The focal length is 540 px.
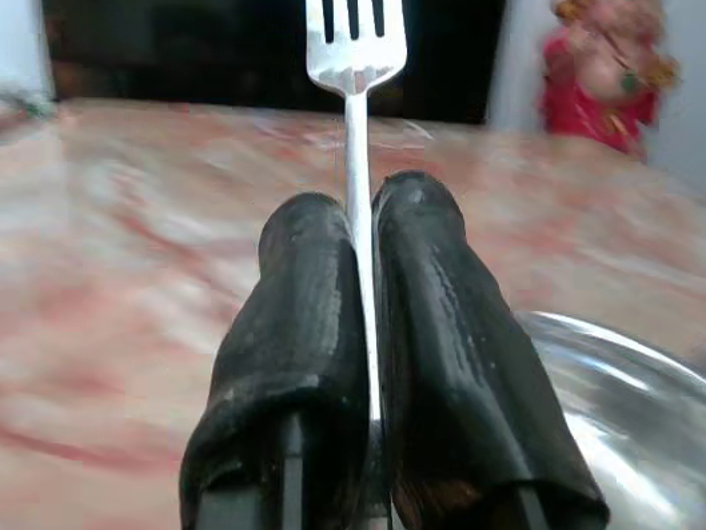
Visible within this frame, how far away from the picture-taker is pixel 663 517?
0.23 meters

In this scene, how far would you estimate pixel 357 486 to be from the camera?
0.239 ft

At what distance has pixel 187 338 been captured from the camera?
0.32m

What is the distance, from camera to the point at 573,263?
49.2cm

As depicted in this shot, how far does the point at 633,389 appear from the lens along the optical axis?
261 mm

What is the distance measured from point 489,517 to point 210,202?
19.04 inches

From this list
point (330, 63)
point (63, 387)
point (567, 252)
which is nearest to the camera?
point (330, 63)

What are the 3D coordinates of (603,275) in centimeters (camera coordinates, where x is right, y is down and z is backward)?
(22.0, 0.9, -47.6)

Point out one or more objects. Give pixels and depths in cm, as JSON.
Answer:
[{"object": "fork", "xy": [357, 62], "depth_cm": 12.1}]

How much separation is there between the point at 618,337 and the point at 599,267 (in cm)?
23.5

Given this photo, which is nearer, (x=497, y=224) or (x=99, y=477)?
(x=99, y=477)

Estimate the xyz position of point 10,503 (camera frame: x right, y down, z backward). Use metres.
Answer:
(-0.136, 0.095, -0.209)

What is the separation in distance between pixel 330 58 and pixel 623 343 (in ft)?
0.73

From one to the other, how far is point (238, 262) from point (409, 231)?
34.7 cm

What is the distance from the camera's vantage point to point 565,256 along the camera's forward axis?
0.50 m

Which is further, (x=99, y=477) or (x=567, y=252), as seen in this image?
(x=567, y=252)

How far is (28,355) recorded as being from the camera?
0.952 ft

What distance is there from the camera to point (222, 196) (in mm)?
535
